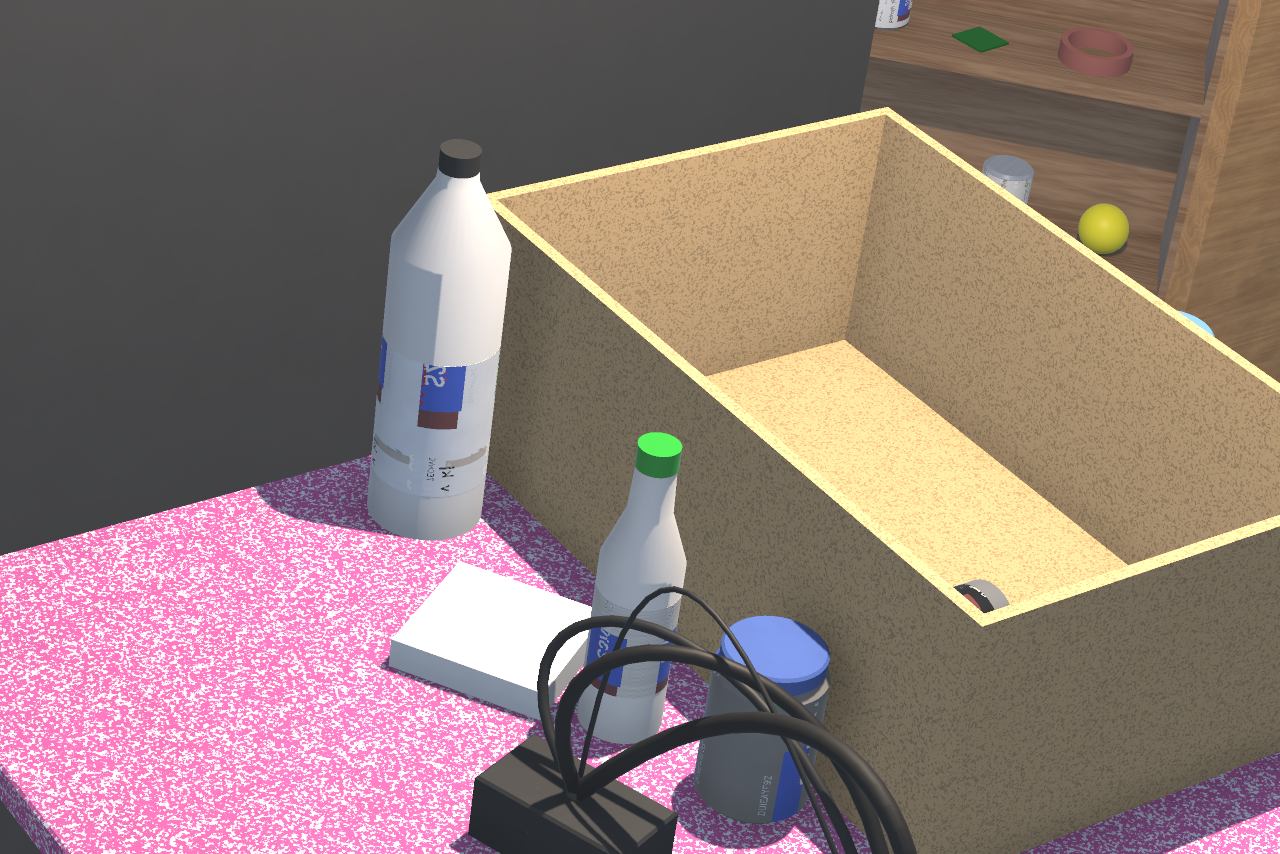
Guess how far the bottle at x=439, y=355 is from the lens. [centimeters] 228 centimetres
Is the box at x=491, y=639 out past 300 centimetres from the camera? no
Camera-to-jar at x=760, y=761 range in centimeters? 210 centimetres
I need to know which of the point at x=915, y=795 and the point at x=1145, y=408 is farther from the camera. the point at x=1145, y=408
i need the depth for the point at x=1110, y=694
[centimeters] 211 centimetres
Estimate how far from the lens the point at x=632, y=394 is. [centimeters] 226 centimetres
